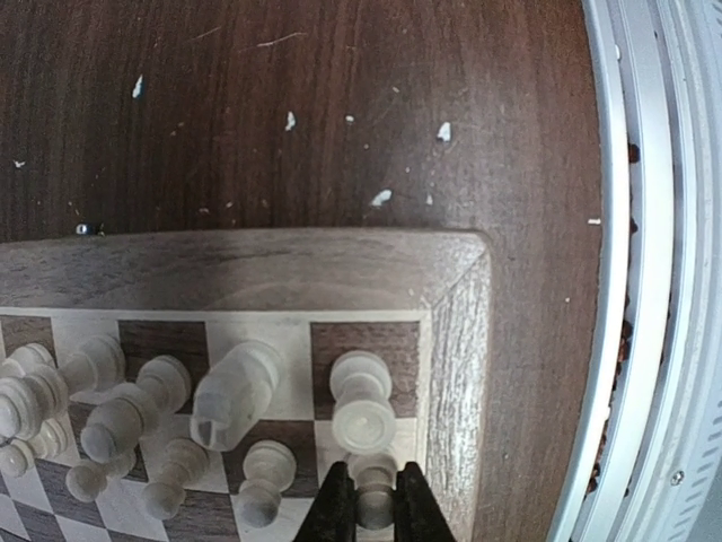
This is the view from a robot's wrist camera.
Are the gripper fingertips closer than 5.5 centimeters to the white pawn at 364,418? yes
